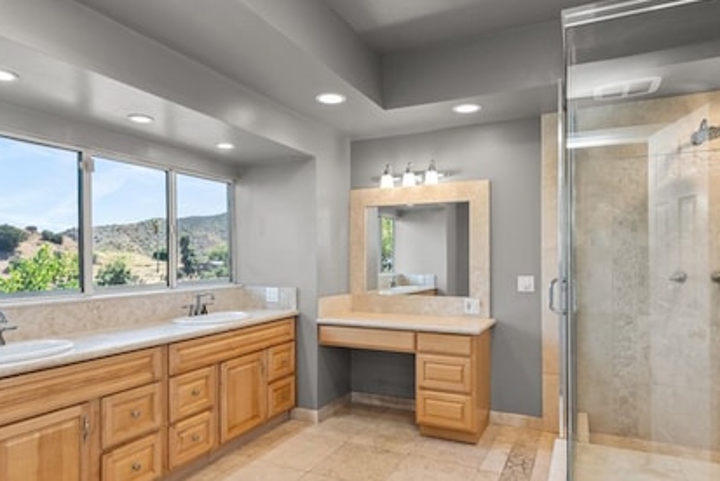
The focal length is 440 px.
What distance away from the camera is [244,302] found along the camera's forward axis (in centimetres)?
380

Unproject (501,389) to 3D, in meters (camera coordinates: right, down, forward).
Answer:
(1.10, 1.16, 3.30)

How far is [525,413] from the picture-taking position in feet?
10.5

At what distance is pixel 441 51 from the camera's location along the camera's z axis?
9.33 ft

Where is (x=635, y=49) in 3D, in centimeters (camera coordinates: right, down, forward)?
(149, -102, 232)

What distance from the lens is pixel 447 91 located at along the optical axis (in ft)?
9.27

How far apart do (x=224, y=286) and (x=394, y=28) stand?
93.2 inches

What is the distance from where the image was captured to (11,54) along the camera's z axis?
1.85m

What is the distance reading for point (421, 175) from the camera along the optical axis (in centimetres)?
362

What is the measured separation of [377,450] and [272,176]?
7.51 feet

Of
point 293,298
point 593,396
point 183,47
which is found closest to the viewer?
point 183,47

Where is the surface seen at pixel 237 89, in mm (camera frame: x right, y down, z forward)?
(-733, -913, 2749)

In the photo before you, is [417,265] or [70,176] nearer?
[70,176]

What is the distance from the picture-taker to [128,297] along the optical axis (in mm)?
2971

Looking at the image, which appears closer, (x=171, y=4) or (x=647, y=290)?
(x=171, y=4)

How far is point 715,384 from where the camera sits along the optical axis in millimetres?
2422

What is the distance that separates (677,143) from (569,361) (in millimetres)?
1545

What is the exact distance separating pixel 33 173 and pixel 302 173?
1.71 meters

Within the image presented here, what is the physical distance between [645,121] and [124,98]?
293 cm

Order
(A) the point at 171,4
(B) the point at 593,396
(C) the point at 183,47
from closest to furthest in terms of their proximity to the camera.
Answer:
(A) the point at 171,4, (C) the point at 183,47, (B) the point at 593,396

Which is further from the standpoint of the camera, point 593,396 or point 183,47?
point 593,396

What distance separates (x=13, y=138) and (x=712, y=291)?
409 cm

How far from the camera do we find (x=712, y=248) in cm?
245
